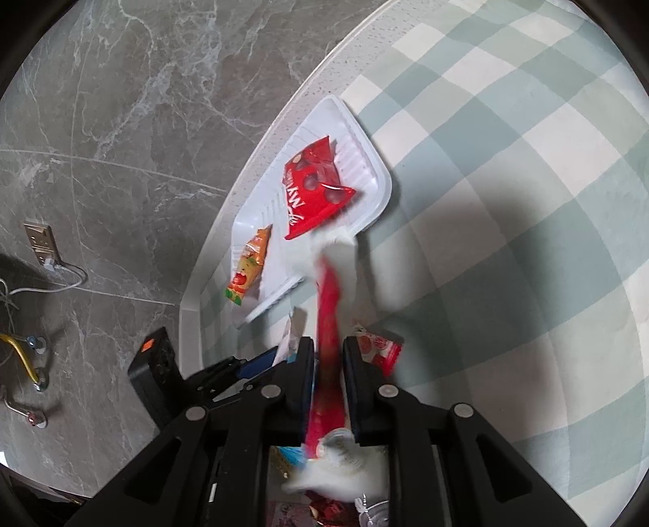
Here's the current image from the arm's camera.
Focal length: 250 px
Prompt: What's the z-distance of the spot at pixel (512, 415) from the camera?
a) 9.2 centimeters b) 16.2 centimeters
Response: a)

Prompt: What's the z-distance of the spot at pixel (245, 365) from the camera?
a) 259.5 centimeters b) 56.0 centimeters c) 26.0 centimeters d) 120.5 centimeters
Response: c)

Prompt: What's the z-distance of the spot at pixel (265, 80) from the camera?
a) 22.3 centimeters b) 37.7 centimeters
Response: a)

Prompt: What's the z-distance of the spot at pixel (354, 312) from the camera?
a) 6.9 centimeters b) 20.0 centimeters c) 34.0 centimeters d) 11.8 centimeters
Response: b)

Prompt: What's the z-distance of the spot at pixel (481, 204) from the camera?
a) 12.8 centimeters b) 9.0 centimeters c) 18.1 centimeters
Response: a)

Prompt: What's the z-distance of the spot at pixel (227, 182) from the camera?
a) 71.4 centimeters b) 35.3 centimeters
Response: b)

